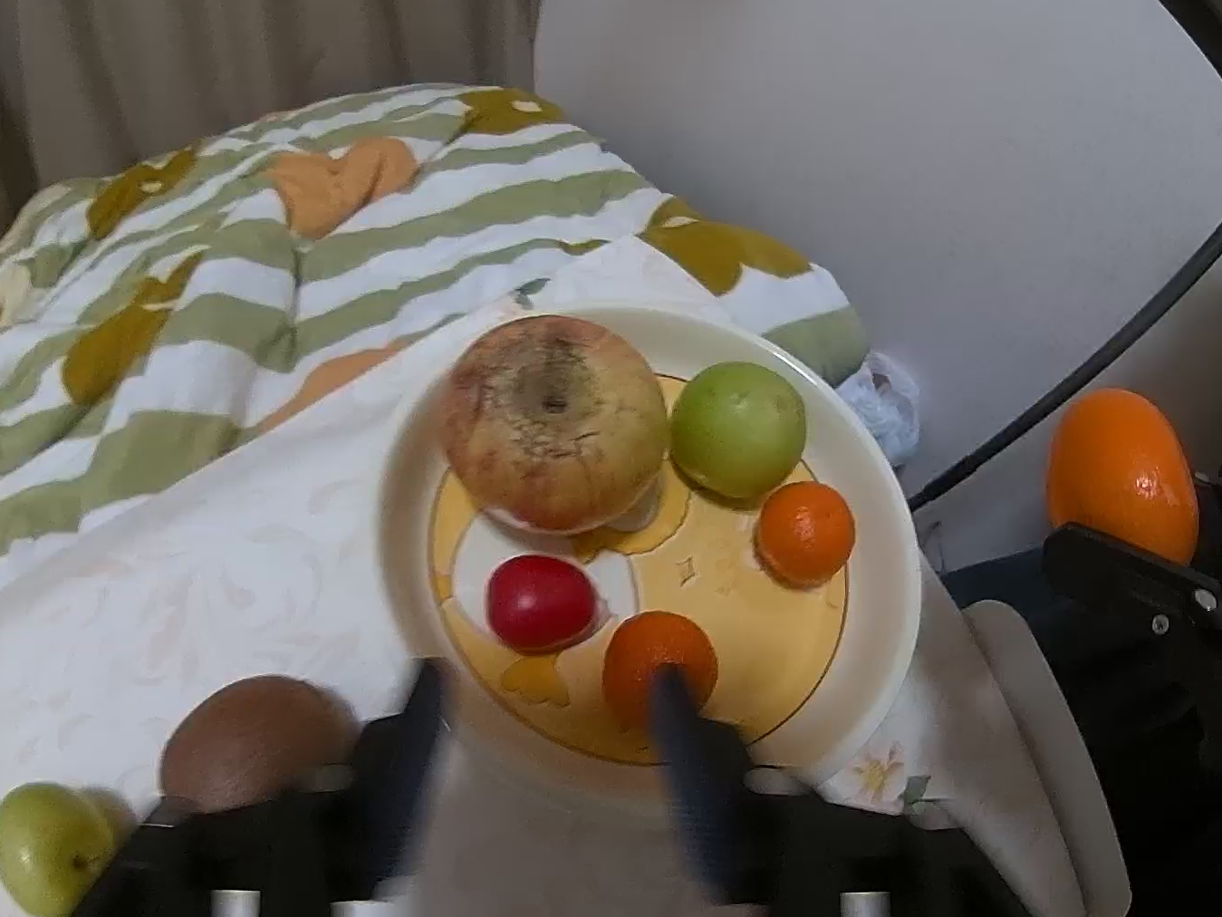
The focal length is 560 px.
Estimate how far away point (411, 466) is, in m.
0.189
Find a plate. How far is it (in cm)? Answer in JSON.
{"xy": [810, 666], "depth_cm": 18.6}
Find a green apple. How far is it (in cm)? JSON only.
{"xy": [739, 420], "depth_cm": 18.2}
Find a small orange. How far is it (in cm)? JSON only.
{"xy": [649, 641], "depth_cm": 14.6}
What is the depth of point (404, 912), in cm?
14.3
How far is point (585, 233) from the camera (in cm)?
58.3
